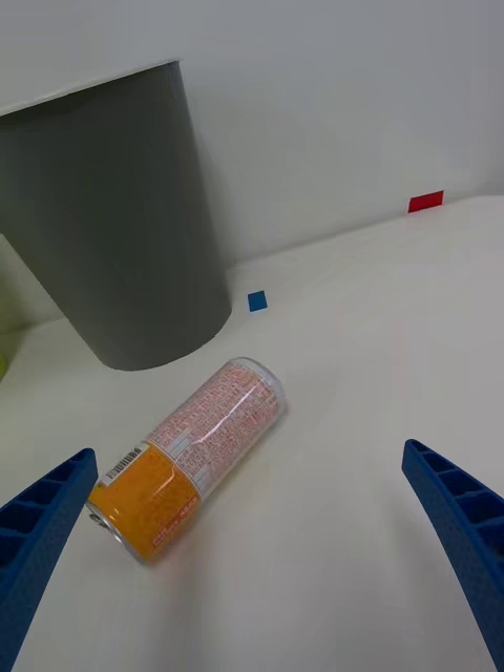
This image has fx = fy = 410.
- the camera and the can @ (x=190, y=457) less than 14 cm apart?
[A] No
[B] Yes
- A
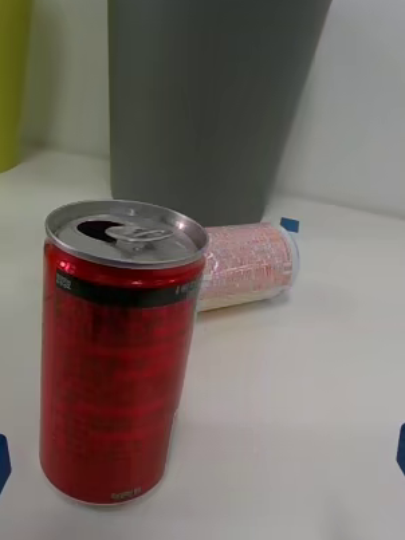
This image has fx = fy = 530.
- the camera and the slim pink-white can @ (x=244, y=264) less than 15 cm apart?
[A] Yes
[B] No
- B
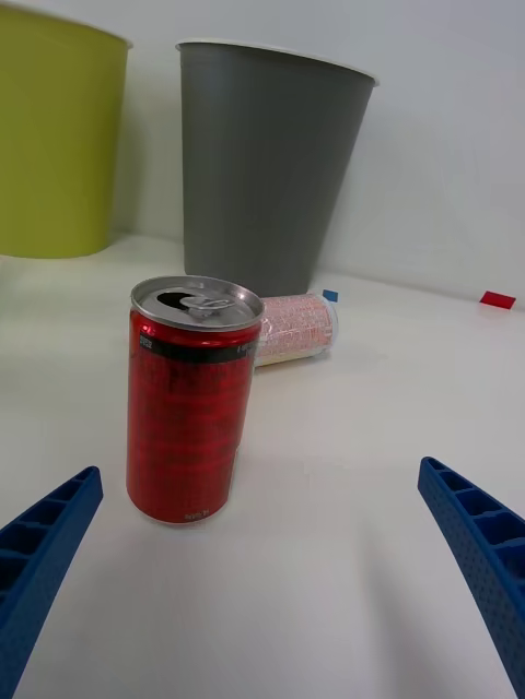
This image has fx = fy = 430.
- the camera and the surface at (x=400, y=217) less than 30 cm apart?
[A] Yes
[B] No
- B
